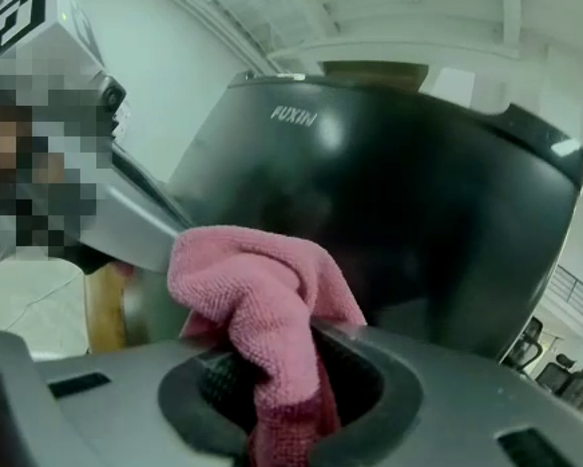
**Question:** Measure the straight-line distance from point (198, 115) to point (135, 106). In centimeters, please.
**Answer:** ~94.1 cm

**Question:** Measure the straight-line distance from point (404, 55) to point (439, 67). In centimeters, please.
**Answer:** ~31.9 cm

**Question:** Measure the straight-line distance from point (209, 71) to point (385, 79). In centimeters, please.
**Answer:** ~246.6 cm

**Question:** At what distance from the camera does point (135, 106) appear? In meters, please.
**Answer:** ~2.038 m

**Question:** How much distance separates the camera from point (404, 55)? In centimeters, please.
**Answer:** ~123.1 cm

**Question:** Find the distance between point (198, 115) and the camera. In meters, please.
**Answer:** ~2.668 m

